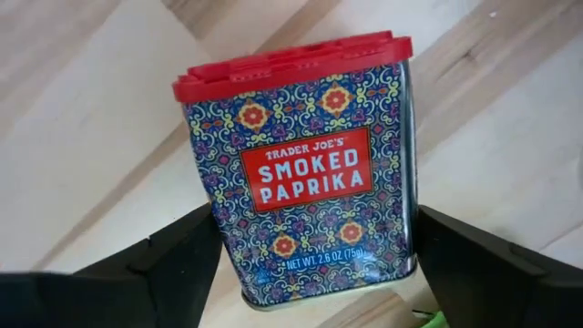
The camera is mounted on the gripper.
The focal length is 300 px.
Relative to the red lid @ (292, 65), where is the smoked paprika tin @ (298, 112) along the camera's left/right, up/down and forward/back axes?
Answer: Right: 0.1 cm / down: 1.2 cm / forward: 0.3 cm.
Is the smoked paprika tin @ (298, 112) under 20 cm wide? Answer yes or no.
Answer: Yes.
